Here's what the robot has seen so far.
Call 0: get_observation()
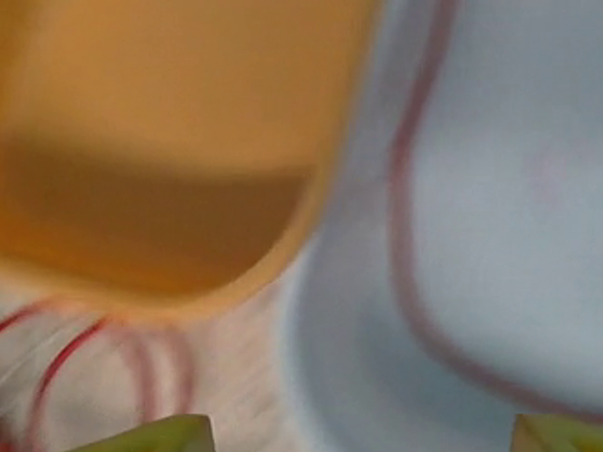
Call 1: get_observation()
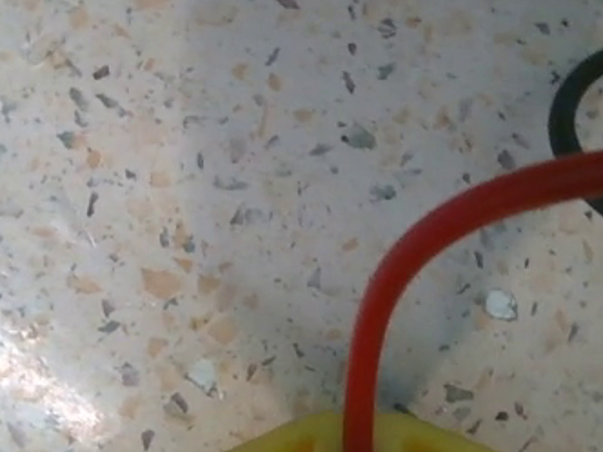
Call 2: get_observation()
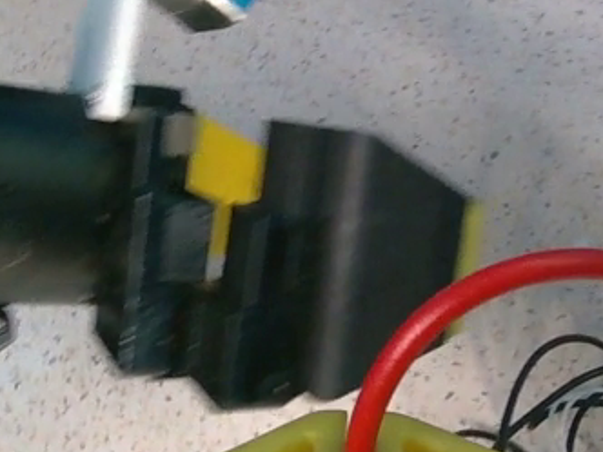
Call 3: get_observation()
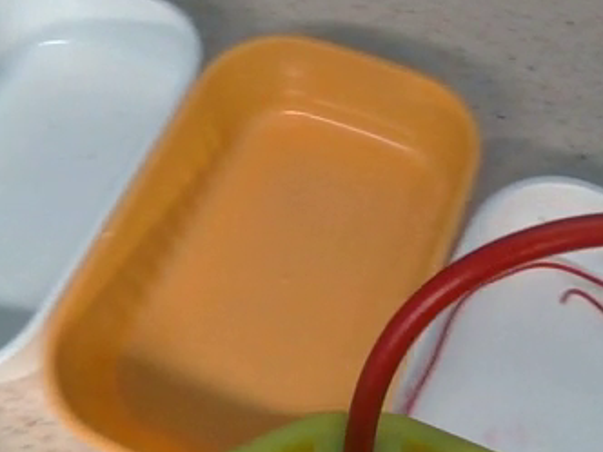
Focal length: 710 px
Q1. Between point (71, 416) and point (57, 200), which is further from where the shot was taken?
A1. Point (57, 200)

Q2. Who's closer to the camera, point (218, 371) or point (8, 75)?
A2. Point (218, 371)

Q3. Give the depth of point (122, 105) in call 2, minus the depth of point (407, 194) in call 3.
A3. -0.258 m

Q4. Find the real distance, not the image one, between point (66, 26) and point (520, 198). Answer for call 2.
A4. 0.301 m

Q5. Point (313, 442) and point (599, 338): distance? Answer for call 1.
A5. 0.043 m

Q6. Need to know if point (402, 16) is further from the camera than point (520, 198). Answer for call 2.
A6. Yes

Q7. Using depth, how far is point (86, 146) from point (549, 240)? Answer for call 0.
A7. 0.176 m

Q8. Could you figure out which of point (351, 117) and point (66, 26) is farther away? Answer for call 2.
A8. Point (66, 26)

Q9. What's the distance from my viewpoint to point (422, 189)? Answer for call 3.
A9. 0.428 m

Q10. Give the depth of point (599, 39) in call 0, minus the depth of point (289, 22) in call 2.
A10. -0.179 m

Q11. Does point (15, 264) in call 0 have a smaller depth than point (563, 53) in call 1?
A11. No

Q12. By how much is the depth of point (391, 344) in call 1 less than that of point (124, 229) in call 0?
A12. 0.174 m

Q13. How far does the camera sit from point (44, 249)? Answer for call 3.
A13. 0.434 m

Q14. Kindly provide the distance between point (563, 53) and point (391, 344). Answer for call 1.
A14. 0.046 m

